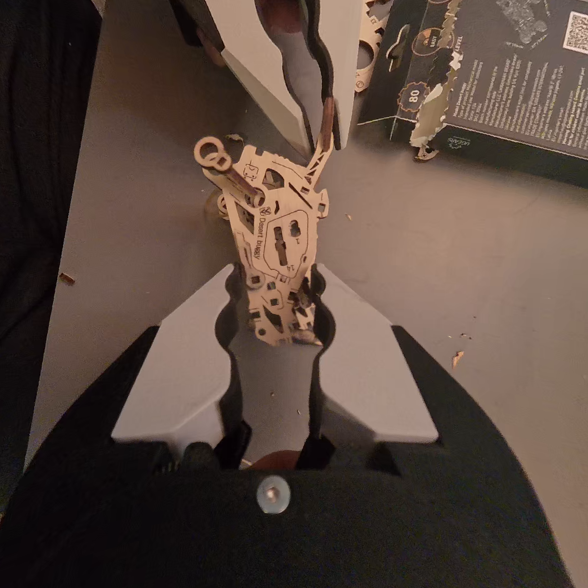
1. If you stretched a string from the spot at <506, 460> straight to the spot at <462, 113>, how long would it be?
Around 18.4 cm, point to point.
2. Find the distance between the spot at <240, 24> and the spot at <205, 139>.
Close to 5.1 cm.
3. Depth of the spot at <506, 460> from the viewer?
The camera is 6.1 cm from the spot at <506, 460>.
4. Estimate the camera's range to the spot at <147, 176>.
It's about 19.2 cm away.
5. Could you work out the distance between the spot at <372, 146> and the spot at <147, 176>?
It comes to 15.4 cm.
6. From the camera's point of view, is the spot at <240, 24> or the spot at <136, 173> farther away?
The spot at <136, 173> is deeper.
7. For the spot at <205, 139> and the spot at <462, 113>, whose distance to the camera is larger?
The spot at <462, 113> is the farther one.
